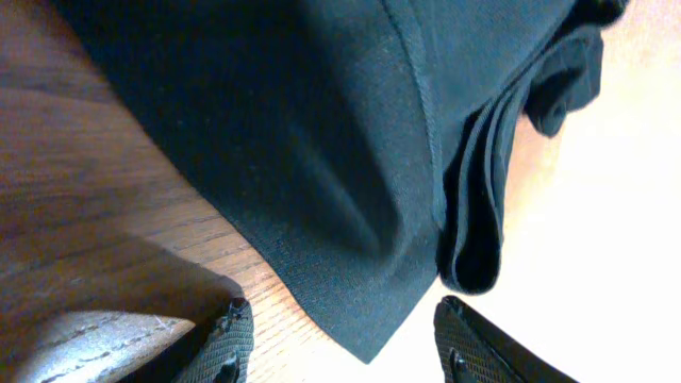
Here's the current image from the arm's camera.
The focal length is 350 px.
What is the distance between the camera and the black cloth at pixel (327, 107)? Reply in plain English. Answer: I'd say 3.6 in.
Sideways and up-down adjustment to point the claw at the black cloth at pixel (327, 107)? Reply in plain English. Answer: 0.1 in to the left and 2.1 in up should do it.
